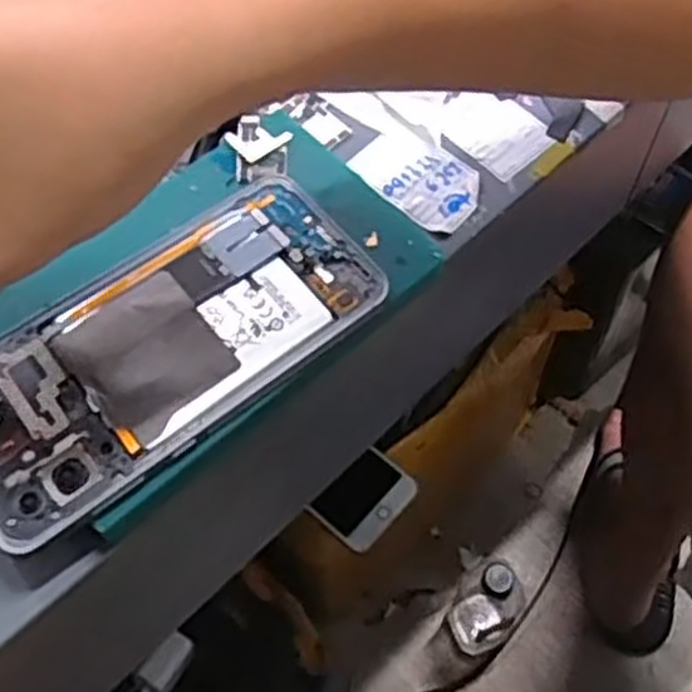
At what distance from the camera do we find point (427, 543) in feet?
3.521

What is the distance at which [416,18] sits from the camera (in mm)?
245

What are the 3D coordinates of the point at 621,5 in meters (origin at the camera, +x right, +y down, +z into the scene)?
(0.088, -0.108, 0.272)

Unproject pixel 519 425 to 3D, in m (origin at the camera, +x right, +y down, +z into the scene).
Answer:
(0.210, 0.093, 1.098)

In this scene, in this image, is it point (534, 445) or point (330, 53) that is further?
point (534, 445)

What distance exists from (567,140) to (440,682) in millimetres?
717

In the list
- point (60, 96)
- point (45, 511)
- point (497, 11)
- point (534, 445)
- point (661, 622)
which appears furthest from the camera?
point (534, 445)

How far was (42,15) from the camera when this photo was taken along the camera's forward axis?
219 millimetres

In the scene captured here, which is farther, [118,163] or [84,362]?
[84,362]

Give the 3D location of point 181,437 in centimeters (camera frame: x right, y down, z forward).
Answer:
(-5.7, 3.1, 32.4)

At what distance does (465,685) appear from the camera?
3.228ft

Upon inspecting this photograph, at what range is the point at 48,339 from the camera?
34.0cm

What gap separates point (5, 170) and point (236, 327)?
0.131 m

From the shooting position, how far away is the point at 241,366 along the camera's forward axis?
33.5cm

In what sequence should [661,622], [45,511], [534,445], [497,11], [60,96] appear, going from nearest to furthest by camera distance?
[60,96]
[497,11]
[45,511]
[661,622]
[534,445]

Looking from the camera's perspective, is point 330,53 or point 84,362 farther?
point 84,362

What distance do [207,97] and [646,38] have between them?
15.0 centimetres

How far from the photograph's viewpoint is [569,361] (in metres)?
1.076

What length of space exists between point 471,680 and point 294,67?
87.2cm

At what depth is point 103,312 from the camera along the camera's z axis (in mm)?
345

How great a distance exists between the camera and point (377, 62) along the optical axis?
0.849 ft

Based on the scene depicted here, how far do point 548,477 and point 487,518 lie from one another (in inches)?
3.71

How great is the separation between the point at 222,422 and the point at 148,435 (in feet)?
0.084
